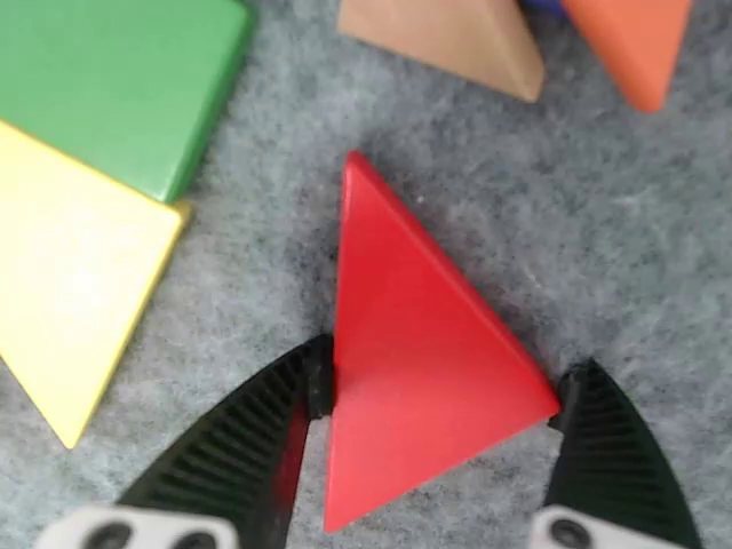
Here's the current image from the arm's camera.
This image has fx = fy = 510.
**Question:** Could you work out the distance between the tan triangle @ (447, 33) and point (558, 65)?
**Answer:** 2 cm

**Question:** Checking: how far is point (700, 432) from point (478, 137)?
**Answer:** 9 cm

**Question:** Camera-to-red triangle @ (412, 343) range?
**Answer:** 11 cm

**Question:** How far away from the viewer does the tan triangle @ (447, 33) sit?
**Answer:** 8 cm

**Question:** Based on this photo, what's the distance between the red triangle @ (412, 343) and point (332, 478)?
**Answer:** 4 cm

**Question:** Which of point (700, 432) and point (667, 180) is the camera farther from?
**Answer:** point (700, 432)

